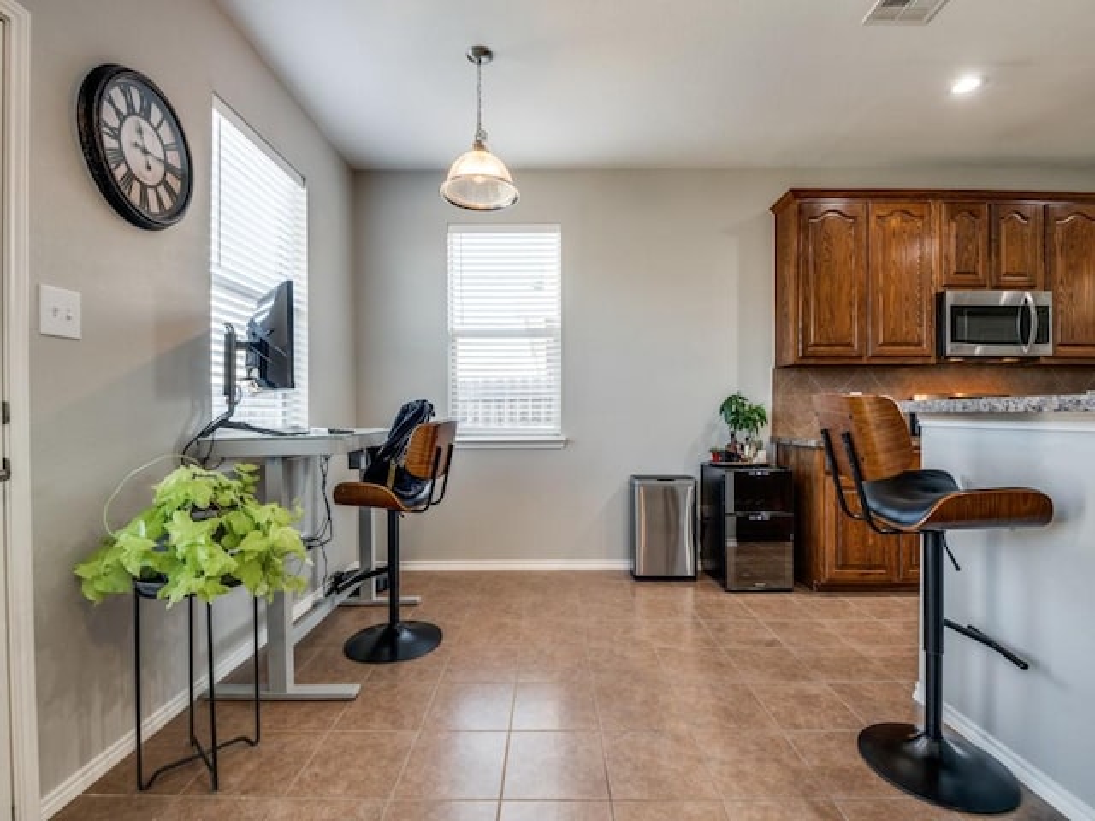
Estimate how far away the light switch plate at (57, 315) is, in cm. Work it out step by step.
Endpoints: (60, 287), (60, 338)
Actual span ≈ 14.0 cm
Span in pixels = 338 - 287 = 51 px
Focal length ≈ 530 px
Depth = focal length × actual span / span in pixels = 530 × 14.0 / 51 = 145.5 cm
